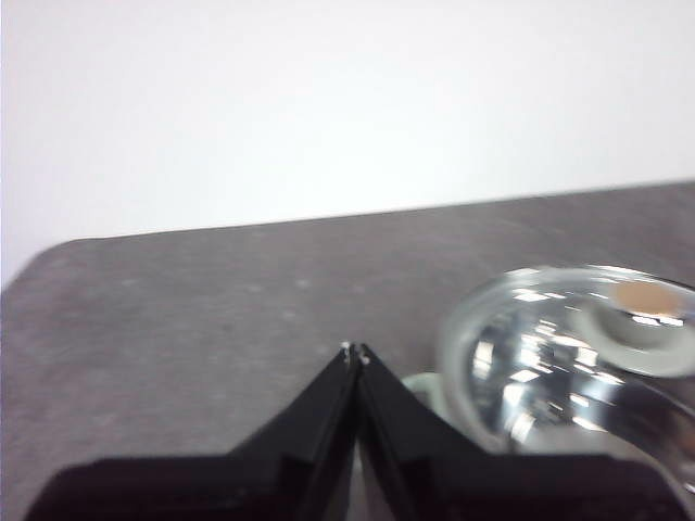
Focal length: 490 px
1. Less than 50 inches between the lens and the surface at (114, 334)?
Yes
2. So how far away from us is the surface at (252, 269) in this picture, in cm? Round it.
Roughly 72 centimetres
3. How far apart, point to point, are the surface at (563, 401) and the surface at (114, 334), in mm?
Roughly 506 millimetres
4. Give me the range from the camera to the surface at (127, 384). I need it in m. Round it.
Roughly 0.53 metres
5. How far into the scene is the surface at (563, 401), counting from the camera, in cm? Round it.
Roughly 41 centimetres
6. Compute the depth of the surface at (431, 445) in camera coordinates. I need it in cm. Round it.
Roughly 8 centimetres
